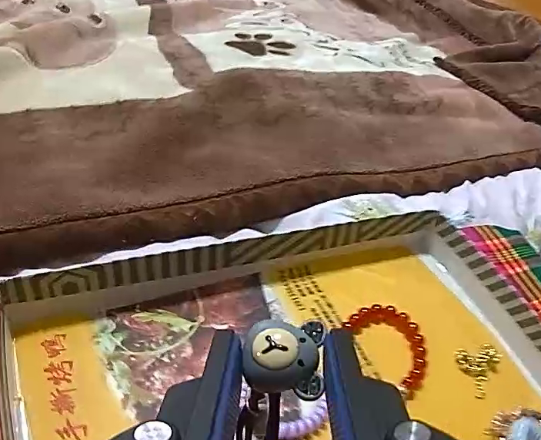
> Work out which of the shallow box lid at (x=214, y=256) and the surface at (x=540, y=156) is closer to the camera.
It looks like the shallow box lid at (x=214, y=256) is nearer.
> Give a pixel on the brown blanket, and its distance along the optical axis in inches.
(x=60, y=82), 23.4 inches
